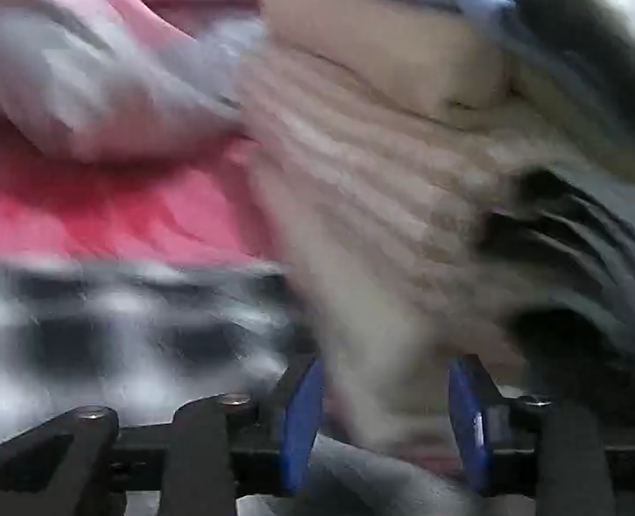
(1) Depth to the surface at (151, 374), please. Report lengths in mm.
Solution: 261 mm from the camera.
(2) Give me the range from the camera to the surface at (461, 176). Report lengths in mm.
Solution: 214 mm, roughly.
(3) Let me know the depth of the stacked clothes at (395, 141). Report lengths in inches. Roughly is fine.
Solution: It's about 10 in away.
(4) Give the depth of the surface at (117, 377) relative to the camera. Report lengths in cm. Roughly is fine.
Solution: 25 cm from the camera.
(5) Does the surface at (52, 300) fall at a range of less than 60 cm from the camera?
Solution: Yes
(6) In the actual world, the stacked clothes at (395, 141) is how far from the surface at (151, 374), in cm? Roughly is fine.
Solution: Approximately 14 cm.
